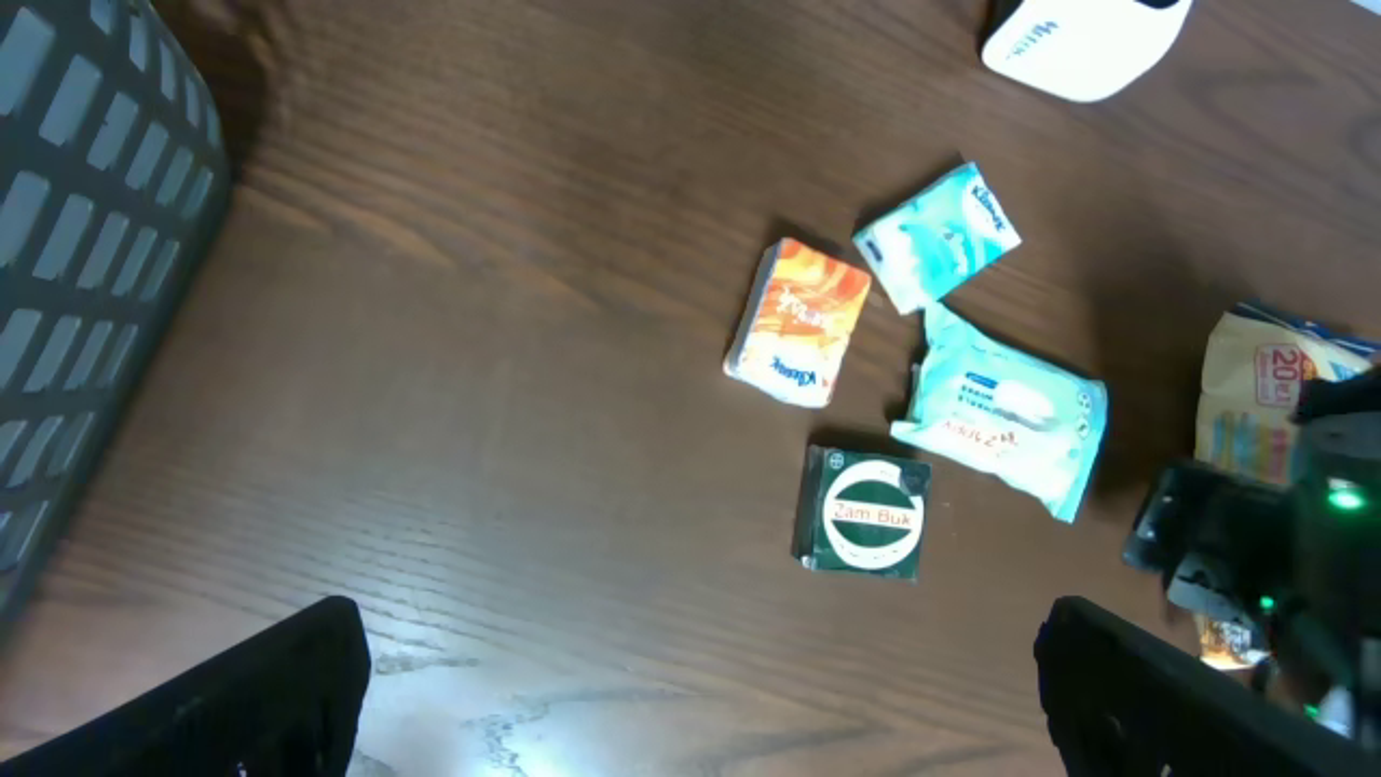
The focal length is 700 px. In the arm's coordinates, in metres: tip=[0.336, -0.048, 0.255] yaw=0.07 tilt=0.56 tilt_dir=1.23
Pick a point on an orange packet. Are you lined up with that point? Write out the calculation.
Orange packet: at (784, 359)
Going straight down, the gripper lands at: (564, 484)
Gap right in the image ≈ 0.104 m
Gap up in the image ≈ 0.063 m
Image right, in the arm's axes = (cos(yaw), sin(yaw)) = (cos(0.07), sin(0.07)) = (0.998, 0.070)
Image up, in the arm's axes = (-sin(yaw), cos(yaw)) = (-0.070, 0.998)
Move = gap right × image right + gap up × image up = 0.104 × (0.998, 0.070) + 0.063 × (-0.070, 0.998) = (0.099, 0.070) m
Goal = tip + move = (0.336, -0.048) + (0.099, 0.070) = (0.435, 0.022) m
Length of the move = √(0.099² + 0.070²) = 0.121 m
Lined up (within 0.02 m)? 0.121 ≥ 0.02, so no
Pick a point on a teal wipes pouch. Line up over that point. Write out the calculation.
Teal wipes pouch: at (1008, 417)
Going straight down, the gripper lands at: (564, 484)
Gap right in the image ≈ 0.228 m
Gap up in the image ≈ 0.036 m
Image right, in the arm's axes = (cos(yaw), sin(yaw)) = (cos(0.07), sin(0.07)) = (0.998, 0.070)
Image up, in the arm's axes = (-sin(yaw), cos(yaw)) = (-0.070, 0.998)
Move = gap right × image right + gap up × image up = 0.228 × (0.998, 0.070) + 0.036 × (-0.070, 0.998) = (0.225, 0.052) m
Goal = tip + move = (0.336, -0.048) + (0.225, 0.052) = (0.561, 0.004) m
Length of the move = √(0.225² + 0.052²) = 0.231 m
Lined up before the move (within 0.02 m)? 0.231 ≥ 0.02, so no
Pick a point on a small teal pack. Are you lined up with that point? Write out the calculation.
Small teal pack: at (928, 247)
Going straight down, the gripper lands at: (564, 484)
Gap right in the image ≈ 0.183 m
Gap up in the image ≈ 0.124 m
Image right, in the arm's axes = (cos(yaw), sin(yaw)) = (cos(0.07), sin(0.07)) = (0.998, 0.070)
Image up, in the arm's axes = (-sin(yaw), cos(yaw)) = (-0.070, 0.998)
Move = gap right × image right + gap up × image up = 0.183 × (0.998, 0.070) + 0.124 × (-0.070, 0.998) = (0.174, 0.137) m
Goal = tip + move = (0.336, -0.048) + (0.174, 0.137) = (0.510, 0.089) m
Length of the move = √(0.174² + 0.137²) = 0.221 m
Lined up (within 0.02 m)? 0.221 ≥ 0.02, so no
